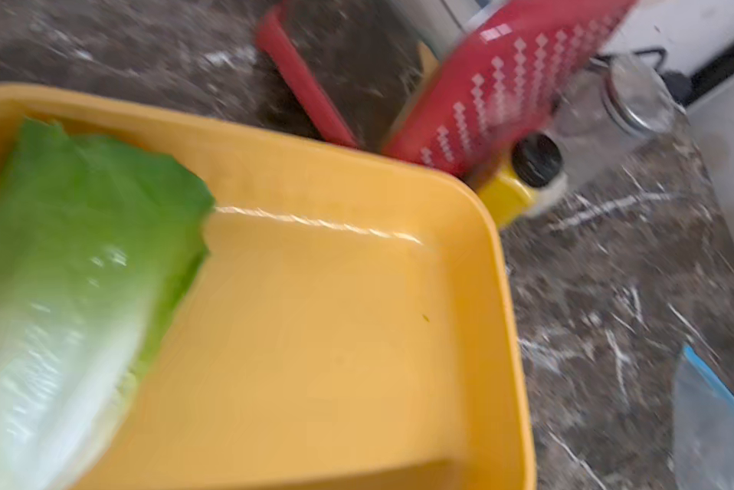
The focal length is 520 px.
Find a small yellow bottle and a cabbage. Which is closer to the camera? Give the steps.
Small yellow bottle: pixel (525, 170), depth ≈ 39.7 cm
Cabbage: pixel (44, 311), depth ≈ 22.9 cm
Comparison: 22.9 < 39.7
Answer: cabbage
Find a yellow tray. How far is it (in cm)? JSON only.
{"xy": [326, 426], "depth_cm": 35.6}
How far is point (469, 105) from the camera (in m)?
0.35
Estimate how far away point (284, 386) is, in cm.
35.2
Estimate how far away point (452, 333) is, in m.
0.42
